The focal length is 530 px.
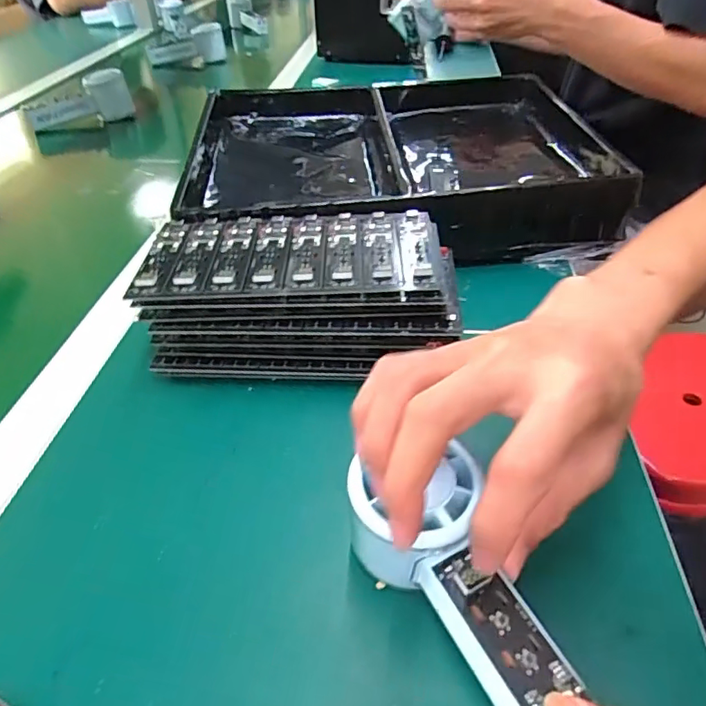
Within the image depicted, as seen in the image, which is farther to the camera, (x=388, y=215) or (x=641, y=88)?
(x=641, y=88)

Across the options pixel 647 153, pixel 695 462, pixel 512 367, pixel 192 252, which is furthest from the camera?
pixel 647 153

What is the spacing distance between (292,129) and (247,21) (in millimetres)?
969

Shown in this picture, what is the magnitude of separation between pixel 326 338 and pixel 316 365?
0.02 meters

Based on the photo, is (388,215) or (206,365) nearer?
(206,365)

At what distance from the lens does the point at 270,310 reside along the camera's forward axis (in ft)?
1.09

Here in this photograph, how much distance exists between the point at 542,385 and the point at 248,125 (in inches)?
21.22

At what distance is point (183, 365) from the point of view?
35.4 cm

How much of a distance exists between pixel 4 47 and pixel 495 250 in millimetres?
1579

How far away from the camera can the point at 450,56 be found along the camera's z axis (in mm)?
1026

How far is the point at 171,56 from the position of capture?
109.4 centimetres

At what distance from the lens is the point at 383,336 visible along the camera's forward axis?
32.9cm

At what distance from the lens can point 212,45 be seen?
1106 mm

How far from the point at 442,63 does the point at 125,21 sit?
957 millimetres

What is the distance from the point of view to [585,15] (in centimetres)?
61.2

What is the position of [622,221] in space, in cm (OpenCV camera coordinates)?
(21.7, -10.5, 42.5)

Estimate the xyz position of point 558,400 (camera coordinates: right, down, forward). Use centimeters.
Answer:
(7.1, 1.6, 18.2)

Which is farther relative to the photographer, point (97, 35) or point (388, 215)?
point (97, 35)

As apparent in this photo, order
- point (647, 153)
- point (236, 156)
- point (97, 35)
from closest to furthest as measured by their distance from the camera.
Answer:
point (236, 156) < point (647, 153) < point (97, 35)

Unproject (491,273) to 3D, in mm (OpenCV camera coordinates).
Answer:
(117, -67, 446)

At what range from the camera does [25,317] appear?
1.24 meters

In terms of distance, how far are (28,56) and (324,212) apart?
4.979 feet

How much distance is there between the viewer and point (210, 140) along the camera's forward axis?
0.60 meters
